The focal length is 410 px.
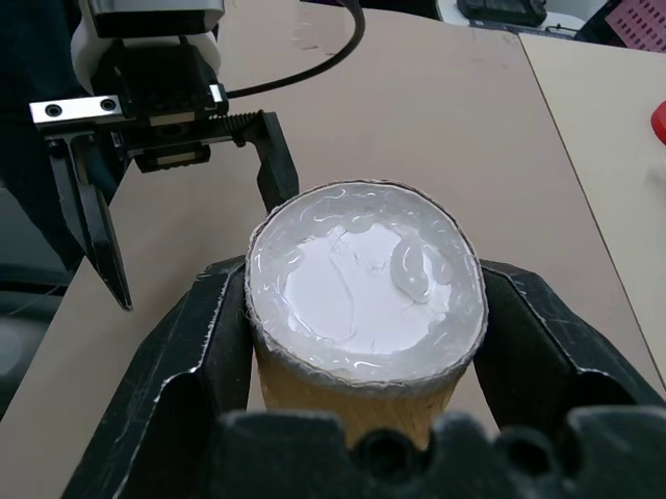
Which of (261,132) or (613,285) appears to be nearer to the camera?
(261,132)

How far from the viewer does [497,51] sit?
544 millimetres

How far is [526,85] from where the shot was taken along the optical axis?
0.497 metres

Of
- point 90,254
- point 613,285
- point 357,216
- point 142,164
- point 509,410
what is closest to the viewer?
point 509,410

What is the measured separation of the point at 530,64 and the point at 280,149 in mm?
470

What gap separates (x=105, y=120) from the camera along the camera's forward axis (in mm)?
168

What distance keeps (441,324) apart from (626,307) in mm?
300

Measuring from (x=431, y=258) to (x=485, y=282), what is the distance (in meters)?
0.013

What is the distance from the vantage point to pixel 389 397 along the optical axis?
75 millimetres

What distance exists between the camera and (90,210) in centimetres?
16.3

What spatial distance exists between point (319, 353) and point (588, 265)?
323mm

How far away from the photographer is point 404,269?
0.090 m

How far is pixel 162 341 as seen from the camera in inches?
2.55

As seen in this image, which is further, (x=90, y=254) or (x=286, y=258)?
(x=90, y=254)

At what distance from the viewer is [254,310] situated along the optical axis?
0.082 m

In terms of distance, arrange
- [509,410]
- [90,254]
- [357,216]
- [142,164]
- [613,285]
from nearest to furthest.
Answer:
[509,410] → [357,216] → [90,254] → [142,164] → [613,285]

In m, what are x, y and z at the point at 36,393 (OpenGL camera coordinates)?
(-0.157, -0.078, -0.219)

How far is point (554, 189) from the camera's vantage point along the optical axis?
0.379 metres

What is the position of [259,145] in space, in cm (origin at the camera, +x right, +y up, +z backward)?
(-3.6, 5.5, -21.7)

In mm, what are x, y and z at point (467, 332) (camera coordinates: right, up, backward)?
(27, -16, -78)
